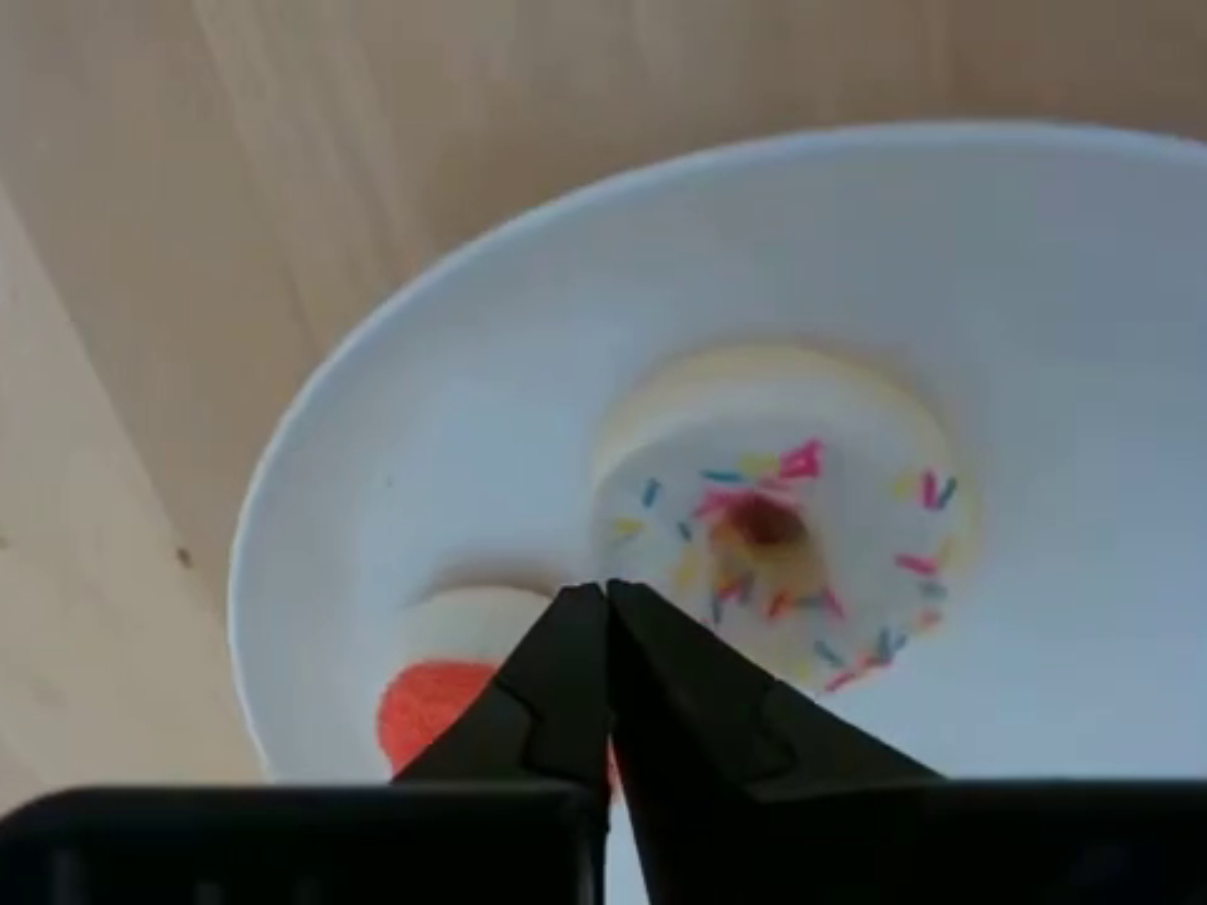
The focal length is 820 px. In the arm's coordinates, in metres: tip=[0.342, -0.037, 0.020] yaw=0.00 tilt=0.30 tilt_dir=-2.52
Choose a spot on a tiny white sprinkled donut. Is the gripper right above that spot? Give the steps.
Tiny white sprinkled donut: at (790, 514)
Spot straight below the gripper: (615, 524)
Error right in the image ≈ 0.026 m
Error up in the image ≈ 0.004 m
Image right, in the arm's axes = (cos(yaw), sin(yaw)) = (cos(0.00), sin(0.00)) = (1.000, 0.000)
Image up, in the arm's axes = (-sin(yaw), cos(yaw)) = (0.000, 1.000)
Move = error right × image right + error up × image up = 0.026 × (1.000, 0.000) + 0.004 × (0.000, 1.000) = (0.026, 0.004) m
New position = tip + move = (0.342, -0.037) + (0.026, 0.004) = (0.368, -0.033) m
Distance to move = √(0.026² + 0.004²) = 0.026 m
Lined up (within 0.02 m)? 0.026 ≥ 0.02, so no
